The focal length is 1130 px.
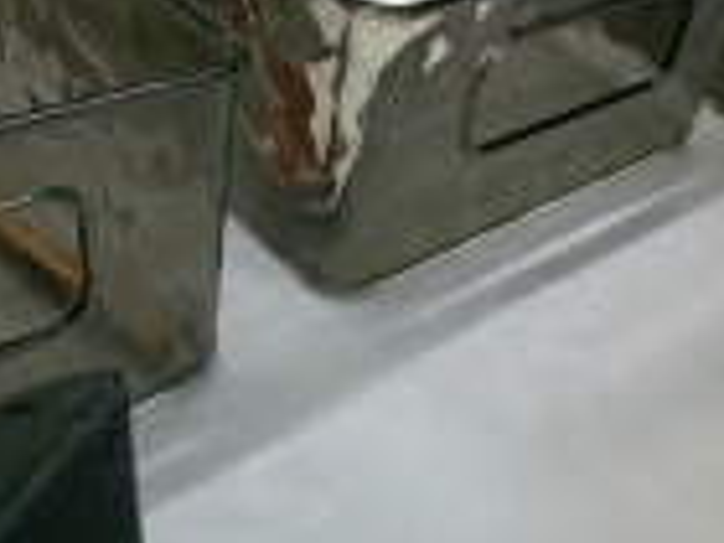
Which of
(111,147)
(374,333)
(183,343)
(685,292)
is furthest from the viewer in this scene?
(685,292)

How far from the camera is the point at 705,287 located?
0.978 ft

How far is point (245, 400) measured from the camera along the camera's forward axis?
244mm

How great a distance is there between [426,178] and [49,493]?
0.190 metres

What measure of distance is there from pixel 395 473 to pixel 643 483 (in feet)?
0.181

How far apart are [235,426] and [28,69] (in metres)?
0.101

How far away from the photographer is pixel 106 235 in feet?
0.665

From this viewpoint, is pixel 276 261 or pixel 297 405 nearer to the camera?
pixel 297 405

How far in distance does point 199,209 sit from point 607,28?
154mm

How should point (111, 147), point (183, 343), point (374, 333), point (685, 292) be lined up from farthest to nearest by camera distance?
1. point (685, 292)
2. point (374, 333)
3. point (183, 343)
4. point (111, 147)

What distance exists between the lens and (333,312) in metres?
0.271

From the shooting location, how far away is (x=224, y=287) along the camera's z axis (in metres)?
0.273

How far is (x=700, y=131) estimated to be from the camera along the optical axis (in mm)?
363

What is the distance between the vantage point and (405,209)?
0.873ft

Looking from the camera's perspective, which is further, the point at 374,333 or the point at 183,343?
the point at 374,333

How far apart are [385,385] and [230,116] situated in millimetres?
76

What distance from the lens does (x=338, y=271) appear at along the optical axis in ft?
0.882

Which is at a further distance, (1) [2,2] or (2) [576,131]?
(2) [576,131]

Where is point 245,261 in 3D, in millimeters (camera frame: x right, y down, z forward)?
(-28, -2, 281)

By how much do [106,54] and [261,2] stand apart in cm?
3.4

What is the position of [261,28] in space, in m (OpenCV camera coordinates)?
(-0.021, -0.052, 0.251)

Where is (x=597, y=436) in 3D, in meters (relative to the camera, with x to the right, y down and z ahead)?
(0.054, 0.038, 0.249)

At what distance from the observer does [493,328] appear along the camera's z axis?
274 millimetres
